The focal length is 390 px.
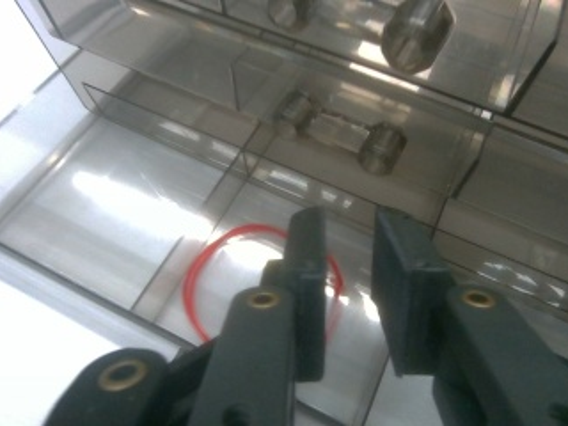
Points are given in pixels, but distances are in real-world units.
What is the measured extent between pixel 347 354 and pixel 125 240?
89mm

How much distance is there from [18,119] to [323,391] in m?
0.17

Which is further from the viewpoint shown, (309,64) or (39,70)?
(39,70)

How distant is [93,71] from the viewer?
0.489 feet

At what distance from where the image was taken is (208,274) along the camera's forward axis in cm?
13.9

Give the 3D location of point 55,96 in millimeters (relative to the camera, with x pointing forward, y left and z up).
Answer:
(179, 101, 52)

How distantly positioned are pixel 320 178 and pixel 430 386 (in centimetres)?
8.4

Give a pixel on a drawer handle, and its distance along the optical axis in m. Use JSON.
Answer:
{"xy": [345, 134], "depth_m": 0.103}

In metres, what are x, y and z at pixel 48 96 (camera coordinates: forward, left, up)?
(0.179, 0.104, 0.052)

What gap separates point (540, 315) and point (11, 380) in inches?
6.89

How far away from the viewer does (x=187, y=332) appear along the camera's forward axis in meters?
0.13

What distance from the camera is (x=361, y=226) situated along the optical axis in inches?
5.79

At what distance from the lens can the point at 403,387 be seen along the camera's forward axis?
0.393 ft

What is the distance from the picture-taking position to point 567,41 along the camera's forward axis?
2.50 inches

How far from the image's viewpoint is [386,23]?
0.07 metres

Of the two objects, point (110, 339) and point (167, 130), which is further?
point (167, 130)

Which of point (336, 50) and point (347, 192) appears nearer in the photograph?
point (336, 50)

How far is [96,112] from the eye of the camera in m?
0.17

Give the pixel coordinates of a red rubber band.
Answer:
[205,274]
